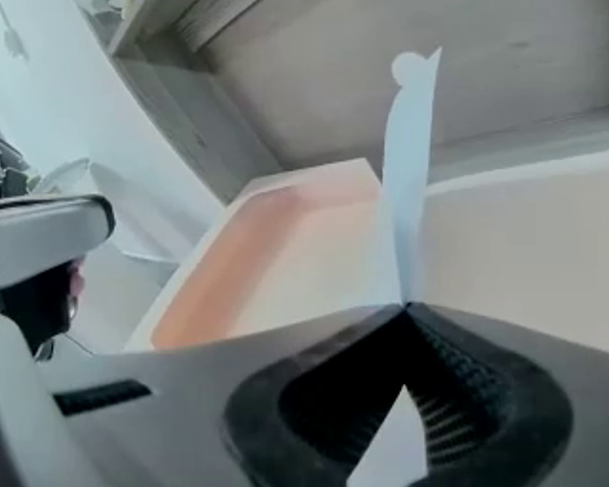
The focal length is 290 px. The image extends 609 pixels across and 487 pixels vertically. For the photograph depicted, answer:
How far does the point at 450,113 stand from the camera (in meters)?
0.298

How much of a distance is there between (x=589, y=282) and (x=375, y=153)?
1.094 ft

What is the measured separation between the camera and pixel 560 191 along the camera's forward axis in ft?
0.593

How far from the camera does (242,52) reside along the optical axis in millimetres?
376

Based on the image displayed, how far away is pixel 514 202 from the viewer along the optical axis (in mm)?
211

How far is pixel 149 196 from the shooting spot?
3.480ft

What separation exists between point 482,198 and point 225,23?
1.327ft

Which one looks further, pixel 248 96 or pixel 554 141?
pixel 248 96

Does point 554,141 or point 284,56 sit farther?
point 284,56

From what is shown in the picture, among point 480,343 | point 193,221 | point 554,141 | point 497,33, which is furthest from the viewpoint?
point 193,221

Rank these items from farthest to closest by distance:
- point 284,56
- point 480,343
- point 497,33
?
point 284,56
point 497,33
point 480,343

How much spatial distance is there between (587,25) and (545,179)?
17.2cm

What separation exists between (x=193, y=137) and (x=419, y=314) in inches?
16.85

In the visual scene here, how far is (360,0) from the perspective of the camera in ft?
0.788

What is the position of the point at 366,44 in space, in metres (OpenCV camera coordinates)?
(0.059, -0.230, 0.280)

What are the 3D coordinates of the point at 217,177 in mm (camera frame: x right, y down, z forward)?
(-137, -97, 461)

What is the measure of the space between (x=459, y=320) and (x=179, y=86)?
0.473 meters

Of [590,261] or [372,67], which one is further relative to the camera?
[372,67]

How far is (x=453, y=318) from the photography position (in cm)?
9.8

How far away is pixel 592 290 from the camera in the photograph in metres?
0.134

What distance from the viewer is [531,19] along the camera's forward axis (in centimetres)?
16.1

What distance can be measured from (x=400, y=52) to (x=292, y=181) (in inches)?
8.59

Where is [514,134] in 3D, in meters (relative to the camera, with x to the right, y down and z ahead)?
(0.245, -0.123, 0.261)
